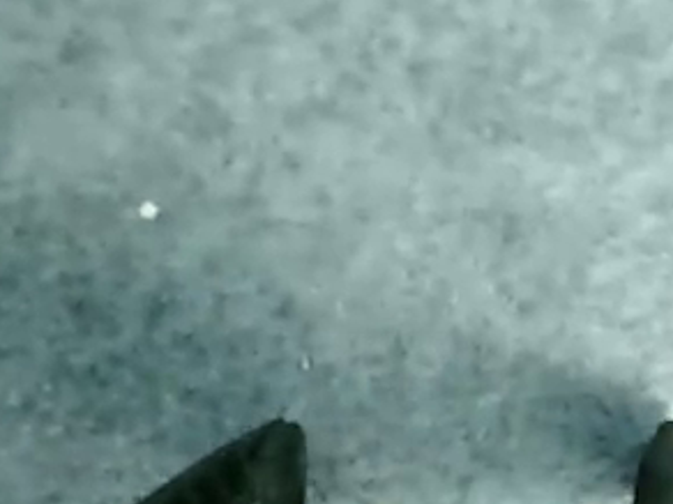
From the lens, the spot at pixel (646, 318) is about 11.7 cm away.
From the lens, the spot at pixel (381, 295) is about 11.4 cm away.
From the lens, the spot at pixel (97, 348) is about 11.5 cm away.
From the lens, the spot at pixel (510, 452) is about 11.9 cm away.
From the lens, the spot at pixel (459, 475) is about 12.0 cm away.
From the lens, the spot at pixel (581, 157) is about 11.2 cm away.
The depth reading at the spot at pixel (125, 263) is 11.3 cm.
